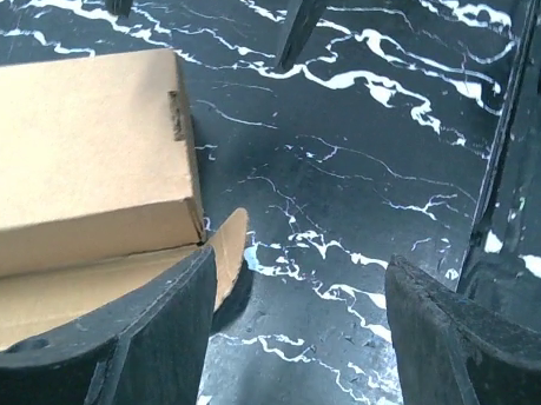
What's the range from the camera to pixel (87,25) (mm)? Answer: 324 mm, roughly.
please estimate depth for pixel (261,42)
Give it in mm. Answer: Approximately 319 mm.
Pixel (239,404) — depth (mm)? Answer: Depth: 214 mm.
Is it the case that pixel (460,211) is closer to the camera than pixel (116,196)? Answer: no
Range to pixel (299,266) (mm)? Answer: Looks like 245 mm.
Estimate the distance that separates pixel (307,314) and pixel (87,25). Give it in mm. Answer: roughly 246 mm
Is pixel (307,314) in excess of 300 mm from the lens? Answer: no
